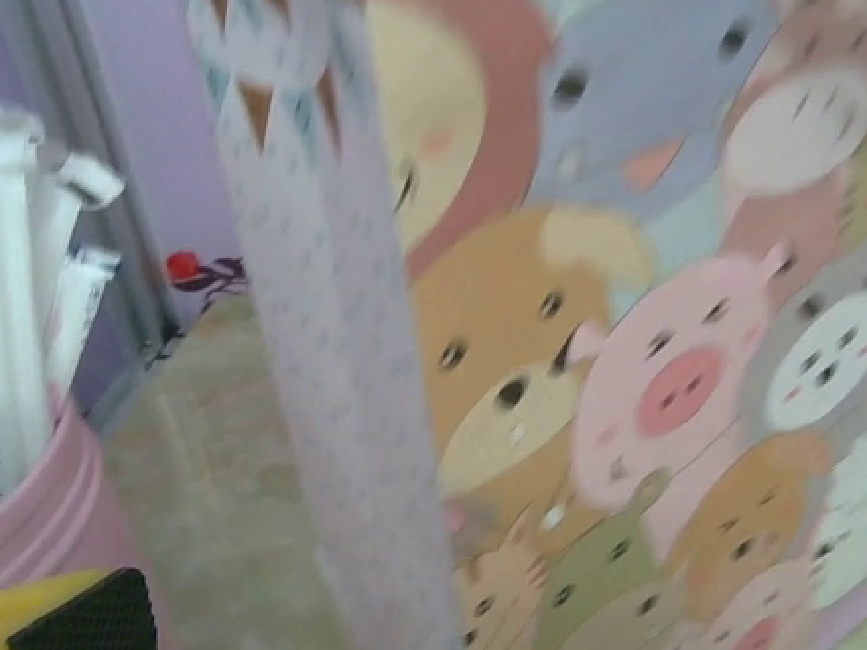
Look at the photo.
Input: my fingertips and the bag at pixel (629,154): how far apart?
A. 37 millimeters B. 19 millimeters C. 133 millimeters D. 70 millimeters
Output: D
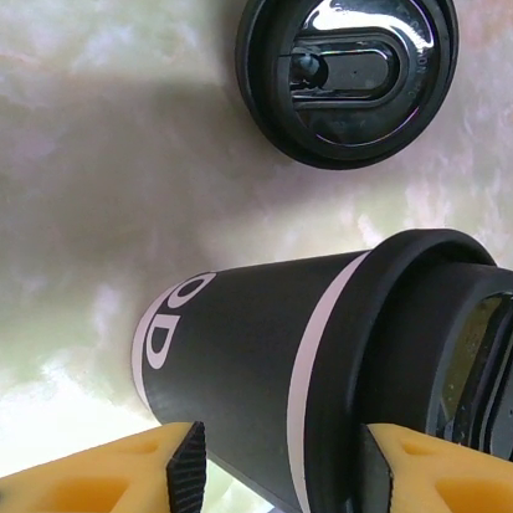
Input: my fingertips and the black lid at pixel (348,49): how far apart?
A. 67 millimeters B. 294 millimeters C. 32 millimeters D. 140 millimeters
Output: D
